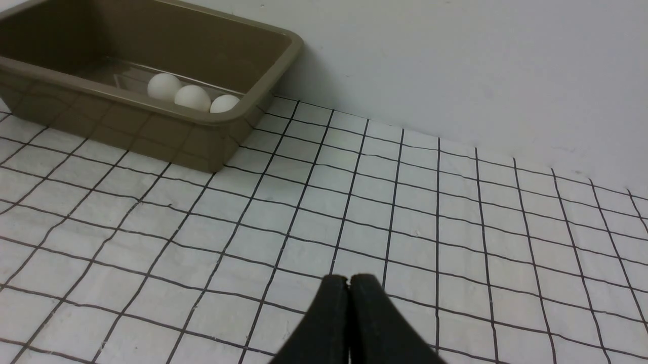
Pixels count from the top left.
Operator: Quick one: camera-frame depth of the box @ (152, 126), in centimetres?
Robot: Roughly 44.2 cm.
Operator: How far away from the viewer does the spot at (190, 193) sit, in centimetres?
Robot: Roughly 45.5 cm.
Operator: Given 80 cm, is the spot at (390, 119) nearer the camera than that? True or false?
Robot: True.
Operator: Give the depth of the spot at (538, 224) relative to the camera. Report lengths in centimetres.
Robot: Roughly 50.2 cm.
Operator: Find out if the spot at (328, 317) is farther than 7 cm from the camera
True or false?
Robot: True.
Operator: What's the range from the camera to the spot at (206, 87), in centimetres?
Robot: Roughly 60.3 cm.
